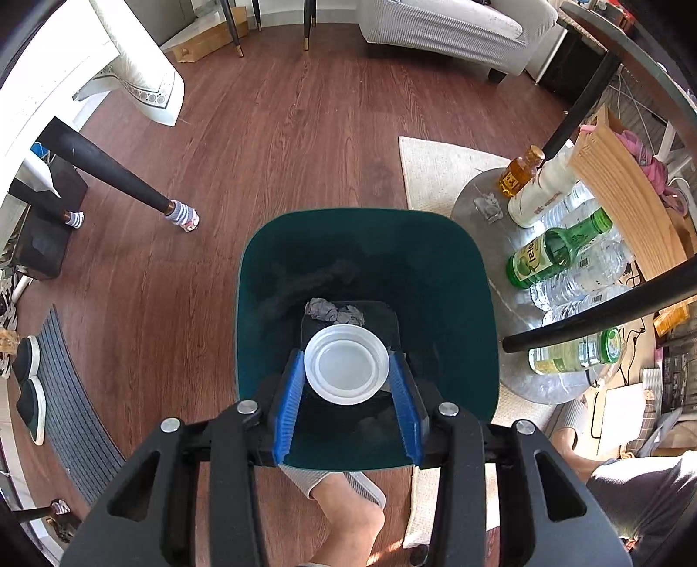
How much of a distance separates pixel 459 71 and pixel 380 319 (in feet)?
3.71

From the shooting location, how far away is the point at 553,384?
341mm

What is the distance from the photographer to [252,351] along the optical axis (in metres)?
0.23

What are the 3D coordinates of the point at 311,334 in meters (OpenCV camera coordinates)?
(-0.062, 0.080, 0.469)

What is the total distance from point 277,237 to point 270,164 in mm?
443

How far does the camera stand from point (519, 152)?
0.66 meters

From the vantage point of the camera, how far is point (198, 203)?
0.55 m

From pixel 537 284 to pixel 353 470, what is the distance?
408 mm

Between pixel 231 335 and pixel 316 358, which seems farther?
pixel 231 335

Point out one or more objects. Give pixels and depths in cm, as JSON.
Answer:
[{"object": "round translucent plastic lid", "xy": [346, 364], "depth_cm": 12.5}, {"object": "dark green bin", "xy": [453, 271], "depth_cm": 27.5}]

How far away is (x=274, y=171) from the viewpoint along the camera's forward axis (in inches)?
22.91

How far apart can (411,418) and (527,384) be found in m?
0.39

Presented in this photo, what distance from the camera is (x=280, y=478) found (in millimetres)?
404

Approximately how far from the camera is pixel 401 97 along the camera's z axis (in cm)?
69.0

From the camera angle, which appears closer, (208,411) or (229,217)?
(208,411)

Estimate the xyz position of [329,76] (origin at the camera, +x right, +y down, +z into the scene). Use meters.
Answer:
(-0.057, -0.733, 0.713)

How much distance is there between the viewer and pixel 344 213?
0.775 feet

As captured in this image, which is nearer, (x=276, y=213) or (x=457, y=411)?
(x=457, y=411)
